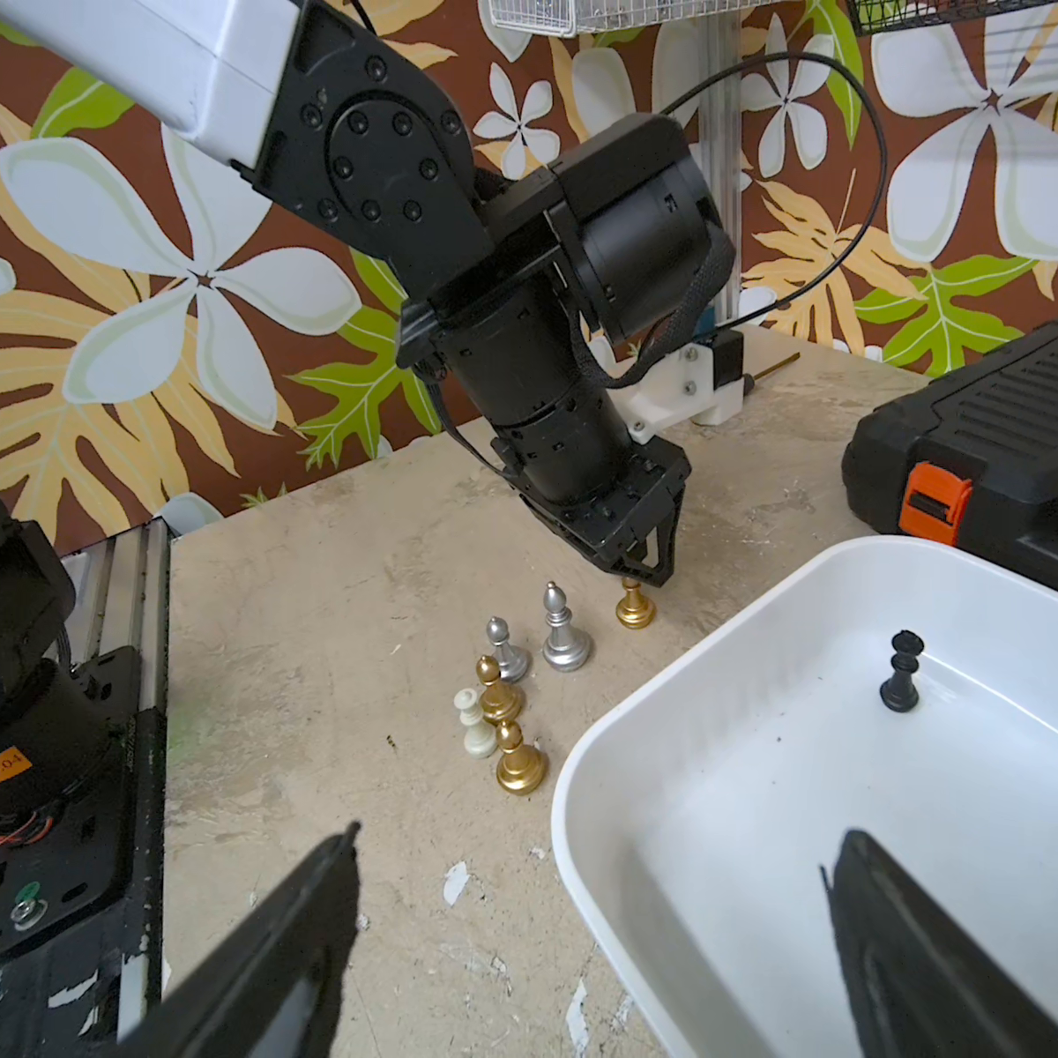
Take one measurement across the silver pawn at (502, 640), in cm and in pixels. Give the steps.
Real size ≈ 4.3 cm
Opposite edges: (491, 617), (521, 678)
Size in pixels = √((521 - 491)² + (678 - 617)²) = 68 px
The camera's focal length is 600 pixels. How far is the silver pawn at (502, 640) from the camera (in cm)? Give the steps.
Distance = focal length · real size / size in pixels = 600 · 4.3 / 68 = 37.9 cm
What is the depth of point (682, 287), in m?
0.245
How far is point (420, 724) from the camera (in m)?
0.355
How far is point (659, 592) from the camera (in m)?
0.411
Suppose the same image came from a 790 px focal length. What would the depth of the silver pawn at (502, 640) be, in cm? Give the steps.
Distance = focal length · real size / size in pixels = 790 · 4.3 / 68 = 50.0 cm
